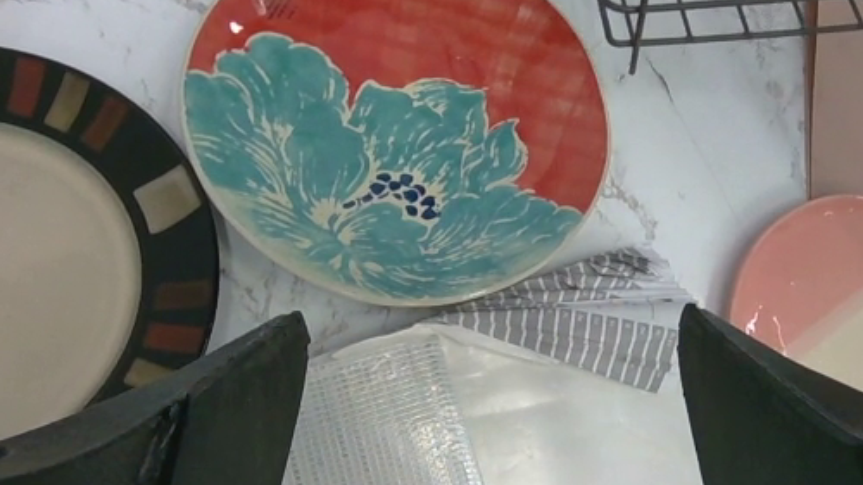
Q1. After a left-right mirror of this image, would the part of the striped cloth at column 577, row 313 sit in the right or left half? Answer in JSON.
A1. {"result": "left"}

Q2. Pulling the pink-and-cream plate at column 860, row 290 to centre it in the picture: is the trailing edge its right or left side? Answer in JSON.
A2. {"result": "right"}

